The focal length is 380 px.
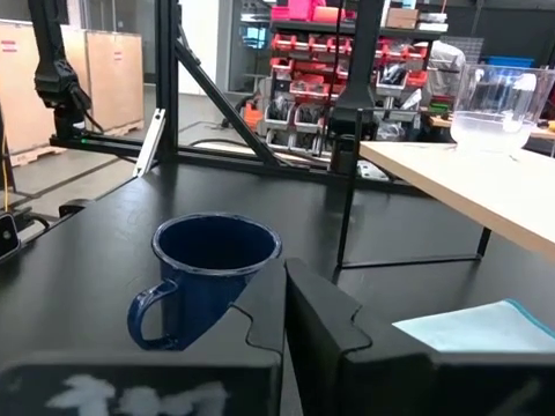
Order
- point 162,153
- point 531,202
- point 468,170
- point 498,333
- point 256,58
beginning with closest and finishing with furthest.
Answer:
point 531,202 < point 468,170 < point 498,333 < point 162,153 < point 256,58

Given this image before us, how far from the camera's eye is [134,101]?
11.762 ft

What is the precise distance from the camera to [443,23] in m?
2.152

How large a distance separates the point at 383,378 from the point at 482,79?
0.371 meters

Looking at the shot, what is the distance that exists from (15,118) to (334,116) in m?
2.664

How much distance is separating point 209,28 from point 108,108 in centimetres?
161.6

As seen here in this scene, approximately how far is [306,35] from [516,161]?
2195mm

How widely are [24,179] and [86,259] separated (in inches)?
108.89

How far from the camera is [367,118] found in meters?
0.659

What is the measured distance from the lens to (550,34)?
3442 millimetres

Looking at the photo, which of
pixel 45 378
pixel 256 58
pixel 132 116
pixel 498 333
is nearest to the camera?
pixel 45 378

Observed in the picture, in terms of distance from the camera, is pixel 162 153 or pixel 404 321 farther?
pixel 162 153

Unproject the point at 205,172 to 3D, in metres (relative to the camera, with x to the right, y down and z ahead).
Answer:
(-0.143, -0.069, 0.720)

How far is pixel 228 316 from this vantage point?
0.226 ft

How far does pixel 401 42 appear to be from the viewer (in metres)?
2.159

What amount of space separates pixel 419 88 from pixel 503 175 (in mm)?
2044

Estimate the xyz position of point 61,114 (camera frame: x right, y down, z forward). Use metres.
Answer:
(-0.468, -0.202, 0.769)

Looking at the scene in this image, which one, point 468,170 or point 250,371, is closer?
point 250,371

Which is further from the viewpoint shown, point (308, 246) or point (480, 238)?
point (480, 238)

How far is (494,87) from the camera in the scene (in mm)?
339

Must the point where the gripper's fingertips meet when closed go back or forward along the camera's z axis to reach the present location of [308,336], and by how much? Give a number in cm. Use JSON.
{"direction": "back", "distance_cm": 3.5}

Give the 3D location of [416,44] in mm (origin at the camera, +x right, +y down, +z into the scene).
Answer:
(772, -916, 2156)

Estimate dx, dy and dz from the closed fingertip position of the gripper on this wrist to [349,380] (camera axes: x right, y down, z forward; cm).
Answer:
(0.9, 0.6, -5.6)

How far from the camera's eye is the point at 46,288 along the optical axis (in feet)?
1.147

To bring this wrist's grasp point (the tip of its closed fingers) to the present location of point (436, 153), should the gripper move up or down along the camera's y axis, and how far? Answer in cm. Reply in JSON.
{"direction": "up", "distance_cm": 7.3}

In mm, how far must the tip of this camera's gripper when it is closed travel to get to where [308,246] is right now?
385

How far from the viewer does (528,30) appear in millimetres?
3442
